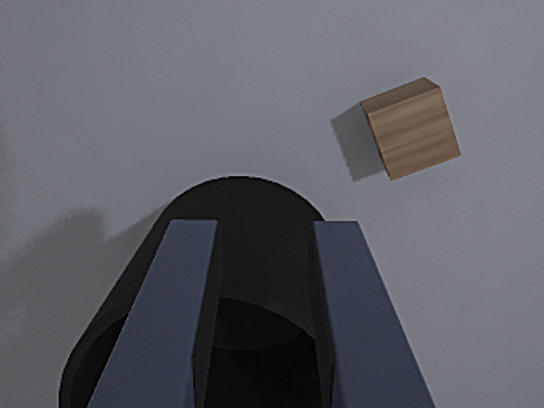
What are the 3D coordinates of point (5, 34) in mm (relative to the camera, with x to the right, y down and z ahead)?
(-96, -61, 204)

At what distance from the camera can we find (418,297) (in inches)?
9.16

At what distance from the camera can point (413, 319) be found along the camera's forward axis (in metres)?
0.236

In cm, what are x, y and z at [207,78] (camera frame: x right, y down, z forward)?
(-2.3, -4.6, 20.6)

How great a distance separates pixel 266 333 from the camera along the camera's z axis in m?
0.237

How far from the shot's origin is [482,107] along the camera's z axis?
205 mm

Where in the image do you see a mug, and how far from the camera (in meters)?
(249, 340), 0.239 meters

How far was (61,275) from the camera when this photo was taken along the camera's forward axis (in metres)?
0.237

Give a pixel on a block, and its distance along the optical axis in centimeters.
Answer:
(411, 127), 18.4 centimeters

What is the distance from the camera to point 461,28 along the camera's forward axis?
0.195 m

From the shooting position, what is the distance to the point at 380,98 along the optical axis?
0.647 ft

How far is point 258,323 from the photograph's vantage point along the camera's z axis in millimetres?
236
